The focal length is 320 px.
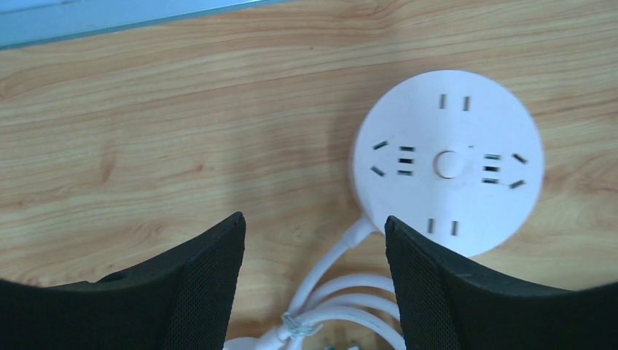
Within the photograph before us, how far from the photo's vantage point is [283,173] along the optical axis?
195 mm

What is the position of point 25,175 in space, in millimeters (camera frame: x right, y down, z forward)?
(-186, -2, 200)

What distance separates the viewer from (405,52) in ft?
0.632

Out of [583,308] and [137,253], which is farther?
[137,253]

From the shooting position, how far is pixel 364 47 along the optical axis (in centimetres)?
19.3

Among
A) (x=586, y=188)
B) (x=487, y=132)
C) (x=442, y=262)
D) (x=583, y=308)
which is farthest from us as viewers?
(x=586, y=188)

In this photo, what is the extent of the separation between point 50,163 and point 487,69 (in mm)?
281

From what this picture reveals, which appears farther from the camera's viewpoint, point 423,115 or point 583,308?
point 423,115

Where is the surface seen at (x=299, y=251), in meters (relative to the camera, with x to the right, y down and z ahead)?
(-0.010, 0.046, 0.196)

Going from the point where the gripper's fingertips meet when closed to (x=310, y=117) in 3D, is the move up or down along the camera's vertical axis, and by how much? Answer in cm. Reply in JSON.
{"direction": "up", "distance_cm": 5.6}

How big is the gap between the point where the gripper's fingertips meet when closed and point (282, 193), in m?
0.051

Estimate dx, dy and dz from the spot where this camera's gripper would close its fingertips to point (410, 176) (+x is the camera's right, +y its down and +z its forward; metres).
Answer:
(0.051, -0.020, 0.015)

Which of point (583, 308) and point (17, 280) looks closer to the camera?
point (583, 308)

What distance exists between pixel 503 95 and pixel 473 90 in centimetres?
1.6

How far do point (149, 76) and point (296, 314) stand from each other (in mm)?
172

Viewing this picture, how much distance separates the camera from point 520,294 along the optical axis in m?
0.049

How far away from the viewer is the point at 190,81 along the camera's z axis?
0.196 meters

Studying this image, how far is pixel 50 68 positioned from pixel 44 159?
0.192 ft

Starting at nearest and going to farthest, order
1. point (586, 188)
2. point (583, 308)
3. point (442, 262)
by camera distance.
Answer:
1. point (583, 308)
2. point (442, 262)
3. point (586, 188)

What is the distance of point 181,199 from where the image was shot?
0.197 metres

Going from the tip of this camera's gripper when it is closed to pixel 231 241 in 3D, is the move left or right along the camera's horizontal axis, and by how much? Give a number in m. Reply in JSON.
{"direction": "left", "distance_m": 0.032}

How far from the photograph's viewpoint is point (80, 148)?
7.81 inches

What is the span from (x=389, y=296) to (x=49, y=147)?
0.235 meters

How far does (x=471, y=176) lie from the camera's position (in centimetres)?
16.3

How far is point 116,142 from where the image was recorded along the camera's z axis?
197 millimetres

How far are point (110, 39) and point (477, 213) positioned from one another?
242 mm

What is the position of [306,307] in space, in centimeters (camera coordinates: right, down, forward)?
(-0.5, 7.6, 18.4)
